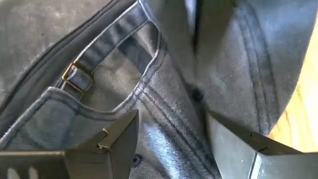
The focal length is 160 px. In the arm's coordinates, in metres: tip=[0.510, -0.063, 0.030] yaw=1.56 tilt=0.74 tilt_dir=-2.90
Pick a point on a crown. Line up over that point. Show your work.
Crown: at (169, 109)
Where the gripper would land: (175, 119)
Gap right in the image ~ -0.003 m
Gap up in the image ~ 0.006 m
Image right, in the arm's axes = (cos(yaw), sin(yaw)) = (cos(1.56), sin(1.56)) = (0.011, 1.000)
Image up, in the arm's axes = (-sin(yaw), cos(yaw)) = (-1.000, 0.011)
Move = gap right * image right + gap up * image up = -0.003 * (0.011, 1.000) + 0.006 * (-1.000, 0.011) = (-0.006, -0.003) m
New position = tip + move = (0.510, -0.063) + (-0.006, -0.003) = (0.504, -0.066) m
Length of the move = sqrt((-0.006)**2 + (-0.003)**2) = 0.007 m
Already lined up (within 0.02 m)? 0.007 < 0.02, so yes
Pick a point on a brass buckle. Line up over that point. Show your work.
Brass buckle: at (74, 74)
Where the gripper would land: (175, 119)
Gap right in the image ~ -0.080 m
Gap up in the image ~ 0.039 m
Image right, in the arm's axes = (cos(yaw), sin(yaw)) = (cos(1.56), sin(1.56)) = (0.011, 1.000)
Image up, in the arm's axes = (-sin(yaw), cos(yaw)) = (-1.000, 0.011)
Move = gap right * image right + gap up * image up = -0.080 * (0.011, 1.000) + 0.039 * (-1.000, 0.011) = (-0.040, -0.080) m
New position = tip + move = (0.510, -0.063) + (-0.040, -0.080) = (0.470, -0.143) m
Length of the move = sqrt((-0.040)**2 + (-0.080)**2) = 0.089 m
Already lined up (within 0.02 m)? 0.089 >= 0.02, so no
